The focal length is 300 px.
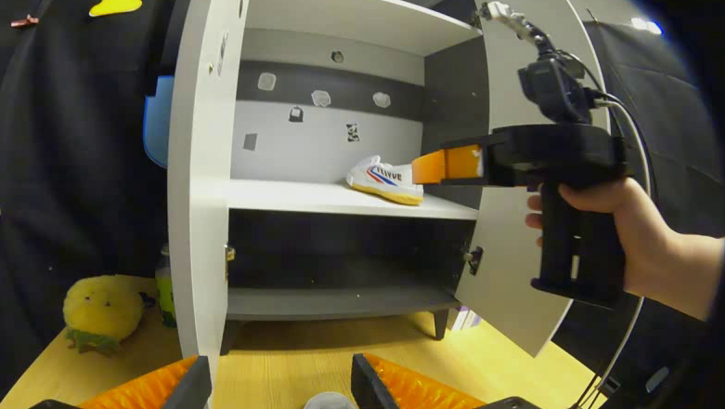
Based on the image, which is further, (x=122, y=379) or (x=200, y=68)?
(x=122, y=379)

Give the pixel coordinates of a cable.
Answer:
(629, 330)

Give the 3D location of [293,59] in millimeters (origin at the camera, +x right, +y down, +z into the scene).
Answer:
(-141, -400, 629)

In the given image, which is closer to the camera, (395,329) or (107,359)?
(107,359)

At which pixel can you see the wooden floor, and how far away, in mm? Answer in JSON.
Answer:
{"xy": [262, 403], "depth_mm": 335}

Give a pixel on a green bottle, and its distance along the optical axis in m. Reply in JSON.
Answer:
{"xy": [163, 297], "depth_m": 0.459}

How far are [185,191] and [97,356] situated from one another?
1.560 ft

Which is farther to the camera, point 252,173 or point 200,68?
point 252,173

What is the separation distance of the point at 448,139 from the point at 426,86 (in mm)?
209

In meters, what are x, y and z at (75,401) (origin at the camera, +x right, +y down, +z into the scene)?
(-0.386, 0.335, 0.176)

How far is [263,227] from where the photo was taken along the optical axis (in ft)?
2.198

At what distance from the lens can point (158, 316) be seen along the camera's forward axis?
1.559 feet

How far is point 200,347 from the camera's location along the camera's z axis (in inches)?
7.35

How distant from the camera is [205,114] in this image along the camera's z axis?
182mm

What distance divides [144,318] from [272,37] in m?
0.799

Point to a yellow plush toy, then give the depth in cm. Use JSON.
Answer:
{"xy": [101, 315], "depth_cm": 32.2}

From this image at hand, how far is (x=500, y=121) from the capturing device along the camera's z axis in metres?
0.499

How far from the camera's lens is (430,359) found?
20.22 inches

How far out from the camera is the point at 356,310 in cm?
46.9

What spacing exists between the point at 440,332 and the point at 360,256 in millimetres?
289

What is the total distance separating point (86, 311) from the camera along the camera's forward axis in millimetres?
302
